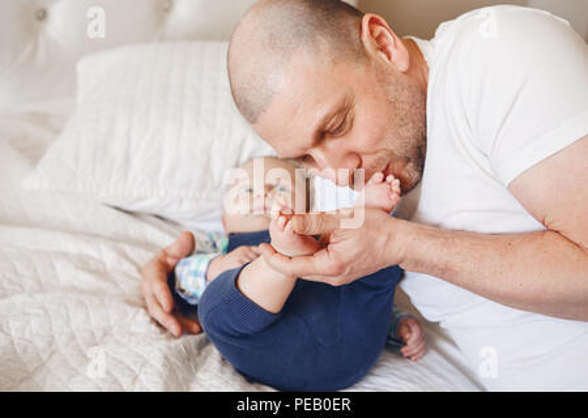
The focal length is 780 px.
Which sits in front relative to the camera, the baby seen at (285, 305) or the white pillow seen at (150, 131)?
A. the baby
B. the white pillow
A

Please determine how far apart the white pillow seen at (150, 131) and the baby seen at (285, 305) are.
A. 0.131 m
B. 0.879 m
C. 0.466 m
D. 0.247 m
C

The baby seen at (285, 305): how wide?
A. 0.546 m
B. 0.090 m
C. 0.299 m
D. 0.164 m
C

